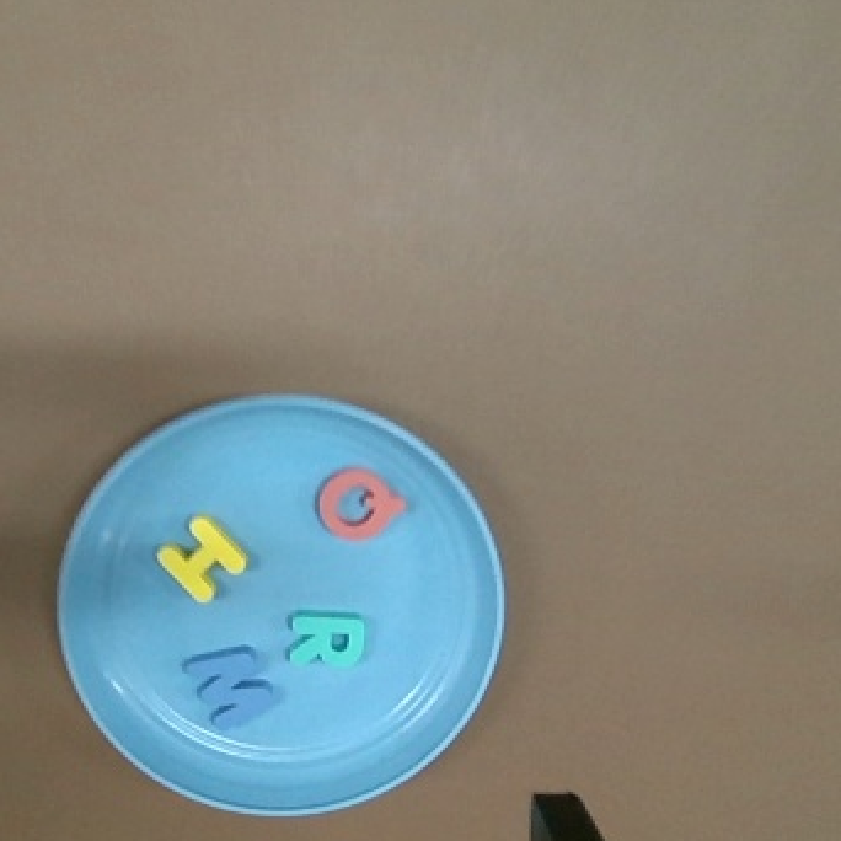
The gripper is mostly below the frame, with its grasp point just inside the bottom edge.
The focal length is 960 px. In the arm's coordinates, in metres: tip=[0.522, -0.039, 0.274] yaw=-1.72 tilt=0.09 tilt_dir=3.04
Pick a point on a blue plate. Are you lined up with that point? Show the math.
Blue plate: pixel (138, 655)
Spot straight below the gripper: (282, 473)
Error right in the image ≈ -0.069 m
Error up in the image ≈ -0.086 m
Image right, in the arm's axes = (cos(yaw), sin(yaw)) = (cos(-1.72), sin(-1.72)) = (-0.149, -0.989)
Image up, in the arm's axes = (-sin(yaw), cos(yaw)) = (0.989, -0.149)
Move = error right × image right + error up × image up = -0.069 × (-0.149, -0.989) + (-0.086) × (0.989, -0.149) = (-0.075, 0.081) m
New position = tip + move = (0.522, -0.039) + (-0.075, 0.081) = (0.447, 0.042) m
Distance to move = √((-0.075)² + 0.081²) = 0.110 m
Lined up (within 0.02 m)? 0.110 ≥ 0.02, so no
